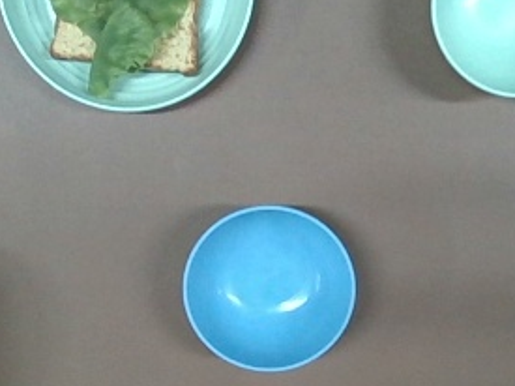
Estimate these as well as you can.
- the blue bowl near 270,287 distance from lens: 0.61 meters
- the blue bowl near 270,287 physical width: 0.14 meters
